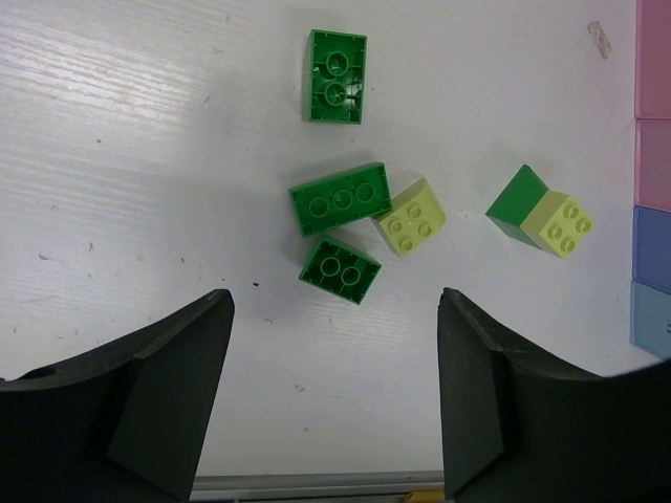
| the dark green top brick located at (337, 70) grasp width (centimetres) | 3 |
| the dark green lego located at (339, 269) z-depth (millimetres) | 268 |
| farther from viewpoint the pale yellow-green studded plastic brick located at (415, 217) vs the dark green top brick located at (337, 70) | pale yellow-green studded plastic brick |
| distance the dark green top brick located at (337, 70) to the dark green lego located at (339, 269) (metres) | 0.12 |
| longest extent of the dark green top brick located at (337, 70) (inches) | 2 |
